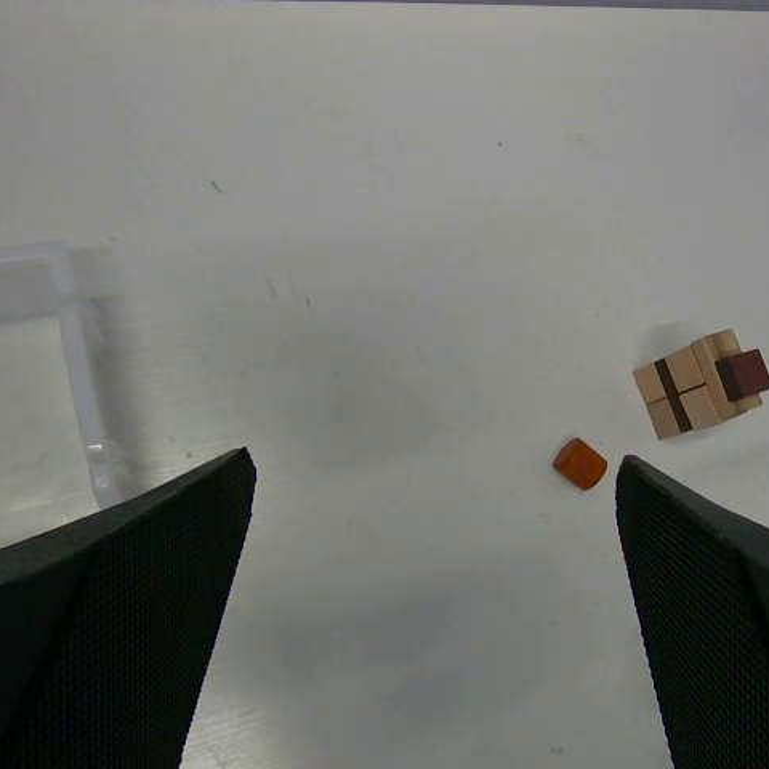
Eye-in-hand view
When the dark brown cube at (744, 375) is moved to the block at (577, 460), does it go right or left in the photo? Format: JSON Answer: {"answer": "left"}
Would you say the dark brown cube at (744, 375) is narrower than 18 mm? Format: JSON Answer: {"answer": false}
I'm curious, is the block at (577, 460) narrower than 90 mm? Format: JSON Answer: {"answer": true}
